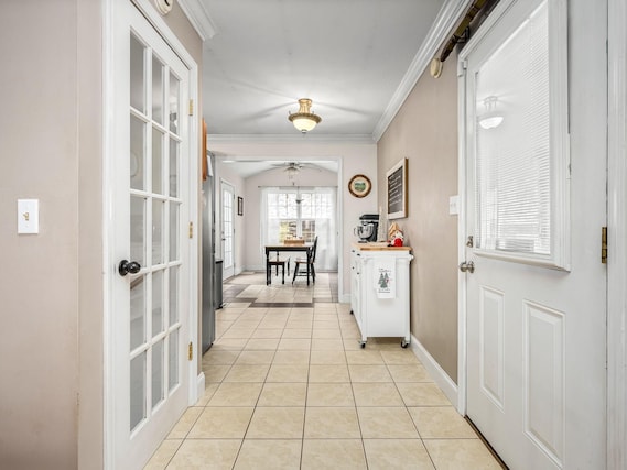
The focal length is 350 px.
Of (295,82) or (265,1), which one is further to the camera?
(295,82)

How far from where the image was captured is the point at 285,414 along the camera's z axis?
6.60ft

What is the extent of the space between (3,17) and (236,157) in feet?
13.1

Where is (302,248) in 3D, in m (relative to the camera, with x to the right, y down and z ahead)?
(-0.20, 0.26, 6.82)

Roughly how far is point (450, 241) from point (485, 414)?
98 cm

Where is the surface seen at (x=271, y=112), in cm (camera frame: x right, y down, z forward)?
(-48, -141, 407)

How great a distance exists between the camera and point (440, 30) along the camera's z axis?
2.24 metres

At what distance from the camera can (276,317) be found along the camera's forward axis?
4250mm

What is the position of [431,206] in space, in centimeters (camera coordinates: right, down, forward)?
(89, -22, 259)

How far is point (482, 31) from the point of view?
5.48 ft

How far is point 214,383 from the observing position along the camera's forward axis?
8.01 feet

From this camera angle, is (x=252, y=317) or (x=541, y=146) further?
(x=252, y=317)

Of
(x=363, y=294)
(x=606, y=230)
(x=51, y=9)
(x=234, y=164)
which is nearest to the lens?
(x=606, y=230)

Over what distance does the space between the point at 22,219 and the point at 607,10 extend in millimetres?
1873

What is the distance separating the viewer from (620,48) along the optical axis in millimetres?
903

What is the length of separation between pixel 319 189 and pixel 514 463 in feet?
25.2

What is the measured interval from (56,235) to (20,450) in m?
0.72

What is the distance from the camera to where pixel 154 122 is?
66.5 inches

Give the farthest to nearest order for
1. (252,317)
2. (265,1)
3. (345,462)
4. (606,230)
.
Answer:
(252,317), (265,1), (345,462), (606,230)

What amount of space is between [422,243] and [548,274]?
63.5 inches

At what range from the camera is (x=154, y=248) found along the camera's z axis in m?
1.71

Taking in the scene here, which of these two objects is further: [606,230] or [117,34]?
[117,34]

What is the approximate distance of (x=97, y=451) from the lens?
128cm
